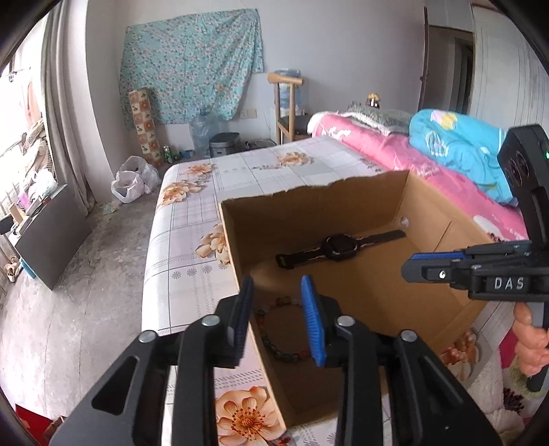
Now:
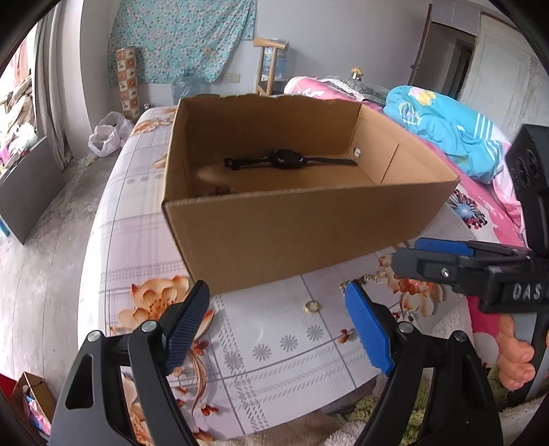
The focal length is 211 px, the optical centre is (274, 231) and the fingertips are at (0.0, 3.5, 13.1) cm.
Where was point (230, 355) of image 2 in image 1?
[309, 444]
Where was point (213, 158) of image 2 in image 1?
[263, 251]
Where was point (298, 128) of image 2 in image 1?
[348, 210]
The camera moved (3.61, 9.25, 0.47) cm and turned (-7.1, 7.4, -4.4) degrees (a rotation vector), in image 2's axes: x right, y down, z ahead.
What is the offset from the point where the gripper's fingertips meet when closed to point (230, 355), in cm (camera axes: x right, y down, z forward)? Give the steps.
Match in image 1: (309, 444)
Lens distortion: too large to triangulate
Estimated depth ~ 14.3 cm
Right of the camera ~ -3.5 cm
Down from the camera ~ 9.8 cm
Offset = (right, down, depth) - fingertips = (-3.5, 9.8, 14.3) - (0.0, 3.5, 13.1) = (-3.5, 6.3, 1.2) cm
Between the fingers? no
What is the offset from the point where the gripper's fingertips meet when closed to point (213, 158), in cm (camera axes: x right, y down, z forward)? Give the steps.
Match in image 1: (263, 251)
Lens distortion: too large to triangulate
Estimated depth ~ 29.5 cm
Right of the camera ~ -9.2 cm
Down from the camera ~ -10.9 cm
Offset = (right, down, depth) - fingertips = (-9.2, -10.9, 29.5) - (0.0, 3.5, 13.1) = (-9.2, -14.4, 16.4) cm
Between the fingers? no
